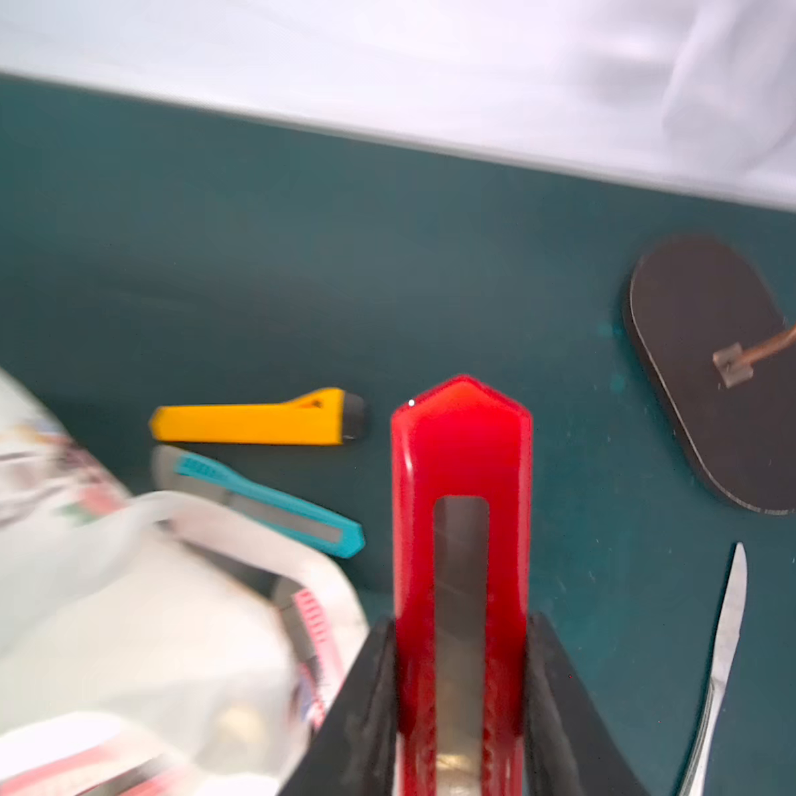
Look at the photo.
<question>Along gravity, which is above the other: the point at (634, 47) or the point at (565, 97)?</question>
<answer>The point at (634, 47) is higher.</answer>
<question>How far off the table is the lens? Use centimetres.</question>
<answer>It's 34.7 cm up.</answer>
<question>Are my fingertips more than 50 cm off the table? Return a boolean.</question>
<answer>False</answer>
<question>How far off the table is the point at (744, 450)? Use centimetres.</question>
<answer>It's 1.6 cm up.</answer>
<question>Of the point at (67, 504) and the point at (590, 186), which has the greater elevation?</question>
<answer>The point at (67, 504) is higher.</answer>
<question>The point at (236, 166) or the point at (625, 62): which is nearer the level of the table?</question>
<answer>The point at (236, 166) is lower.</answer>
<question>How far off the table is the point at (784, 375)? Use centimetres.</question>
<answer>Its height is 1.6 cm.</answer>
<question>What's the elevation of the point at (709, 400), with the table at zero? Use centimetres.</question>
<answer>Its height is 1.7 cm.</answer>
